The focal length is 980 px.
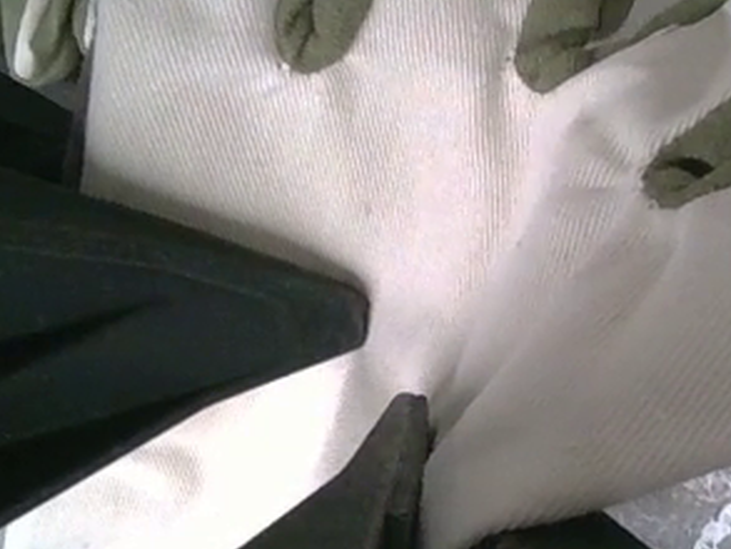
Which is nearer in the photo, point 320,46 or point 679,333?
point 679,333

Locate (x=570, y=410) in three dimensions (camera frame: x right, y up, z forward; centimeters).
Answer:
(2.1, -1.4, 9.8)

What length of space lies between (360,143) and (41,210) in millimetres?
44

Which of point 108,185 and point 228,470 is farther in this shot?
point 228,470

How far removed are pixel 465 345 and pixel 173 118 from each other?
5.1cm

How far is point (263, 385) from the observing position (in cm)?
16.4

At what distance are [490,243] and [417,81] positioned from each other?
25 millimetres

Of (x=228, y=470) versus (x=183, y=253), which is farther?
(x=228, y=470)

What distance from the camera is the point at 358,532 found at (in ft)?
0.29

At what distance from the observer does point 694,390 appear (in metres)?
0.09

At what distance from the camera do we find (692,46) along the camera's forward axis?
0.12 metres

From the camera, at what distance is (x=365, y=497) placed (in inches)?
3.90

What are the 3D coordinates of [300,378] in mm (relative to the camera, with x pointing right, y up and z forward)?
(-11, -17, 167)

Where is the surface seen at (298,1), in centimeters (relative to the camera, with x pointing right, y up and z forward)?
(-0.9, 3.7, 13.3)

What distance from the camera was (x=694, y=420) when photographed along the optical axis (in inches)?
3.60

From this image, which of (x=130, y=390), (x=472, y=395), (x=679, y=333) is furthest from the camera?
(x=130, y=390)

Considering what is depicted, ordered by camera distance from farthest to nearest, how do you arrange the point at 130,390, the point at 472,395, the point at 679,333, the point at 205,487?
the point at 205,487 > the point at 130,390 > the point at 472,395 > the point at 679,333

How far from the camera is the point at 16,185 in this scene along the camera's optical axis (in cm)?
13.1

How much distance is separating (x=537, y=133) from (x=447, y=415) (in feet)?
0.13

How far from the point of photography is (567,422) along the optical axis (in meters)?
0.10

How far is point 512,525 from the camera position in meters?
0.09

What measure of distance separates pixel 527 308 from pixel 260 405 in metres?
0.06
